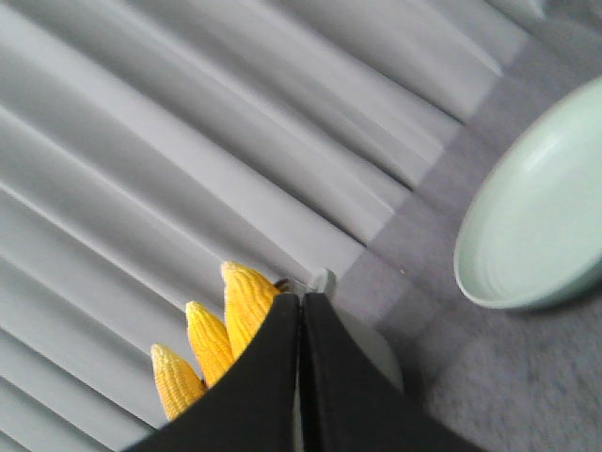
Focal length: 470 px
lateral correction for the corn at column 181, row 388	left
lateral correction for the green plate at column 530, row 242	right
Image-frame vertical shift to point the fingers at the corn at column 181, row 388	down
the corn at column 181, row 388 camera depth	47.3cm
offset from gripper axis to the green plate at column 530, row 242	right 16.8cm / down 7.2cm
